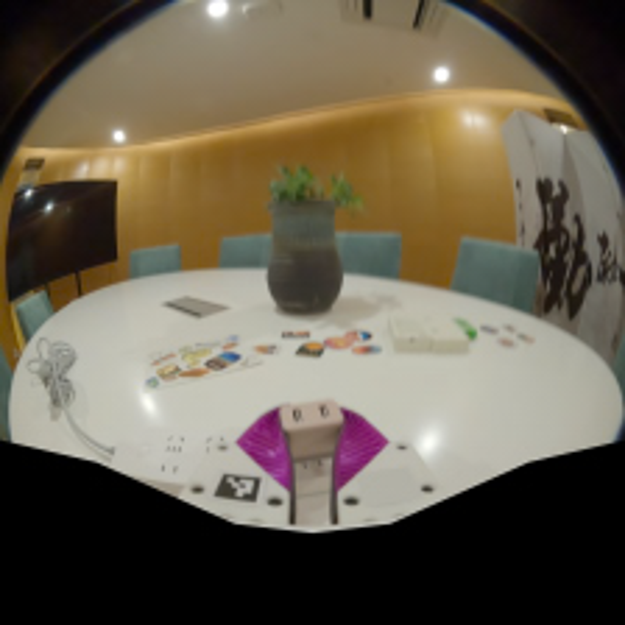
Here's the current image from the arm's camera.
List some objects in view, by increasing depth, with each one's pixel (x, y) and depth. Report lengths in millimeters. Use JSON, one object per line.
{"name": "colorful sticker", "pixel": [313, 350], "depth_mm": 439}
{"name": "colorful sticker", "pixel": [344, 341], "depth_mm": 468}
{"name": "green plant", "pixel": [299, 185], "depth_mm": 514}
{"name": "dark ceramic vase", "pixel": [305, 272], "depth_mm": 564}
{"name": "gray flat notebook", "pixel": [188, 305], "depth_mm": 739}
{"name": "teal chair", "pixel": [486, 269], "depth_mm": 960}
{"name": "teal chair", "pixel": [361, 252], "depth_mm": 1471}
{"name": "teal chair", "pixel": [152, 260], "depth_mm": 1659}
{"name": "teal chair", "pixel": [255, 249], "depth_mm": 1723}

